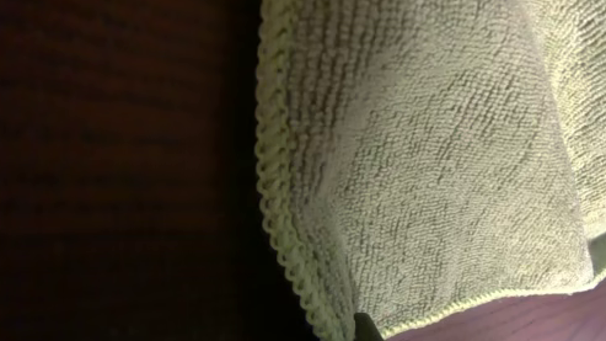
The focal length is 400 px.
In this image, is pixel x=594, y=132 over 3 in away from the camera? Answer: yes
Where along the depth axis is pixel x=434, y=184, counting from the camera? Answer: approximately 10.0 cm
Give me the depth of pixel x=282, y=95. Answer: approximately 6.9 cm
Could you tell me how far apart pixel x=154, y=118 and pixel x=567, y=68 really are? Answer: approximately 12.8 cm
